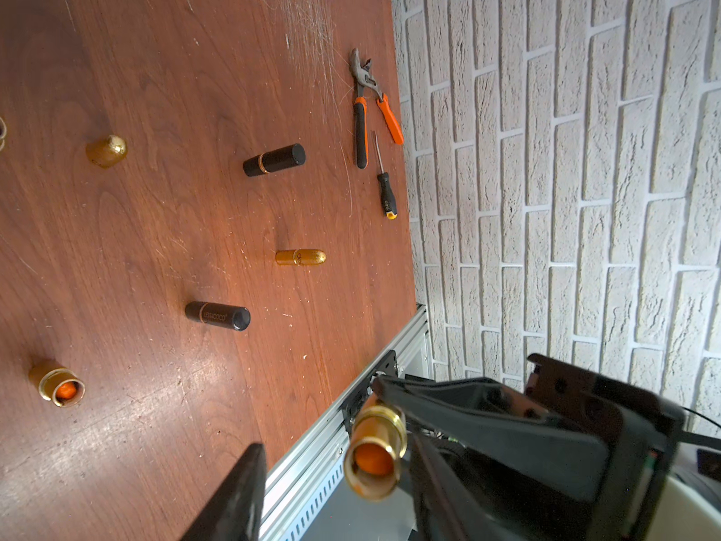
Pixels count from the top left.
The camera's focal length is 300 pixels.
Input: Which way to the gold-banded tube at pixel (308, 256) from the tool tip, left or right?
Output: It's left for the gold-banded tube at pixel (308, 256).
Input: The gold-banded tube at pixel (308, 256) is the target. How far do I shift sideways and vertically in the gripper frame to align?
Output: The gripper should go 4.1 cm to the left and 5.7 cm down.
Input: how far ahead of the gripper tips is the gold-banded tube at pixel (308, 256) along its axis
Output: About 27.9 cm.
